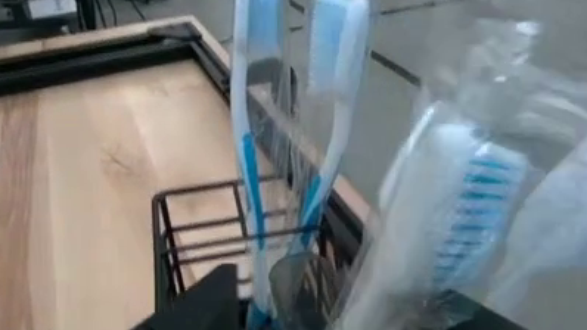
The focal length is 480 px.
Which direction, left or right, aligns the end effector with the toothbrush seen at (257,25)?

left

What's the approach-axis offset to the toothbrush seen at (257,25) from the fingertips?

8 cm

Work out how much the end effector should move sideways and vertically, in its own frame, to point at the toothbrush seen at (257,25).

1 cm to the left, 5 cm up

